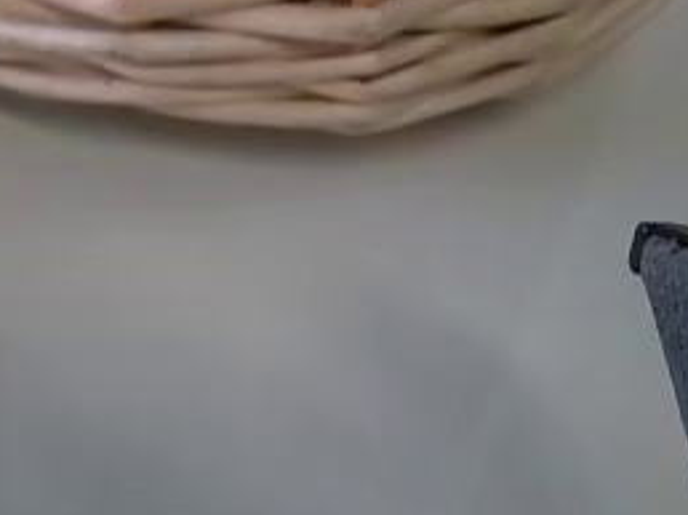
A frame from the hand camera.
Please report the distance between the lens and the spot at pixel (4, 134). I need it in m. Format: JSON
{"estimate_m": 0.171}

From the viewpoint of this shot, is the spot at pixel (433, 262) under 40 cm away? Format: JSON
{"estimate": true}

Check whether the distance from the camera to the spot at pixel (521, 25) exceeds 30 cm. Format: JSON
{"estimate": false}

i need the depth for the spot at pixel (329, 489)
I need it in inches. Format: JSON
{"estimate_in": 5.5}

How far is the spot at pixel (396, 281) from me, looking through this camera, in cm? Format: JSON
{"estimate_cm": 16.3}

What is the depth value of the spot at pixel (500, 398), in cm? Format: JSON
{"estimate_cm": 15.2}

